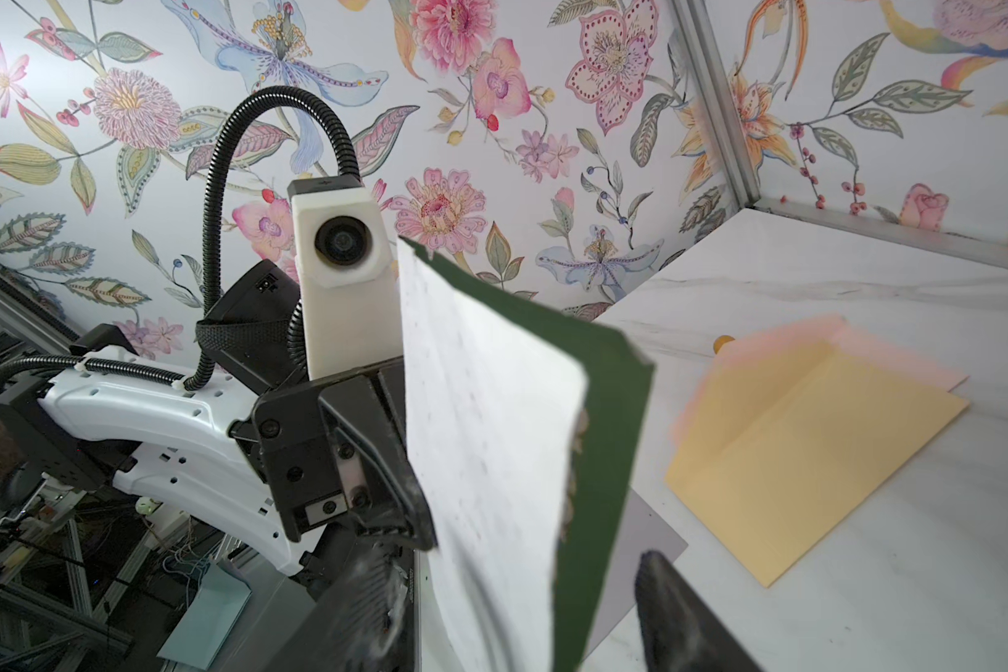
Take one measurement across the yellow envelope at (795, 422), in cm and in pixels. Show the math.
Real span ~ 24.7 cm
Opposite edges: (694, 514), (882, 344)
Span in the image = sqrt((882 - 694)**2 + (514 - 344)**2) = 253 px
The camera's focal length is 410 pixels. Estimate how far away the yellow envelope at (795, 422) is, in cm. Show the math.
Depth = focal length * real span / span in the image = 410 * 24.7 / 253 = 40.0 cm
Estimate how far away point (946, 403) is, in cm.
34.8
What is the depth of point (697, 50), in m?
0.639
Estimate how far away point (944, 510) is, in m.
0.304
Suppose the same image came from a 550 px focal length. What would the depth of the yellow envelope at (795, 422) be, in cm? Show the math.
Depth = focal length * real span / span in the image = 550 * 24.7 / 253 = 53.7 cm
